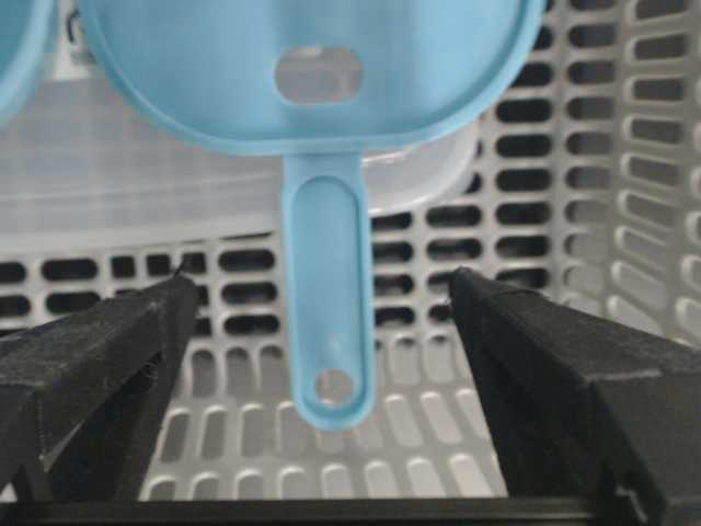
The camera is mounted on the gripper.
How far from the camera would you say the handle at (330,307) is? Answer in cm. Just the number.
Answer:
20.6
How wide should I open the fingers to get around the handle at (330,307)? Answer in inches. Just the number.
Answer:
1.0
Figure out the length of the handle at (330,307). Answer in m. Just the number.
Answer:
0.081
